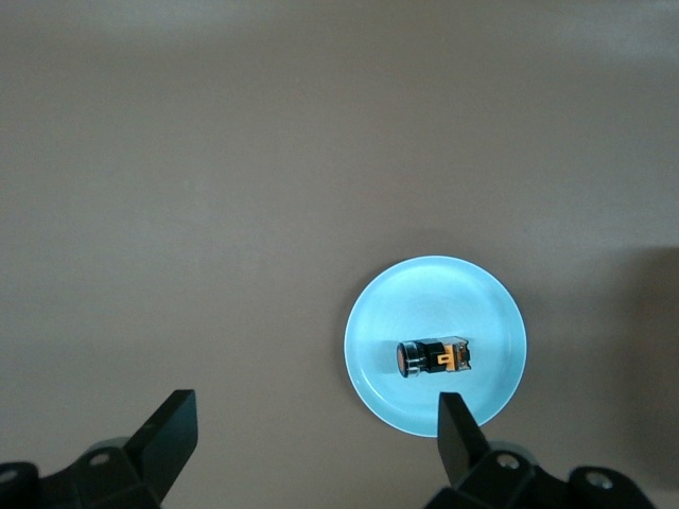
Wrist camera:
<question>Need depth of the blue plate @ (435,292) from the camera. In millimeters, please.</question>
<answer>about 433 mm</answer>
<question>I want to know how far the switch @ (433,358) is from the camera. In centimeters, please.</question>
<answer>about 39.8 cm</answer>
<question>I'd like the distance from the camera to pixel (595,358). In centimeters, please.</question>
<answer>about 43.4 cm</answer>
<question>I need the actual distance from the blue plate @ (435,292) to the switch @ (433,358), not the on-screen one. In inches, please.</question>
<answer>about 2.8 in</answer>
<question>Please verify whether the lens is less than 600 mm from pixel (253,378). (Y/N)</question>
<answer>Y</answer>
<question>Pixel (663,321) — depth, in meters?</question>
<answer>about 0.433 m</answer>
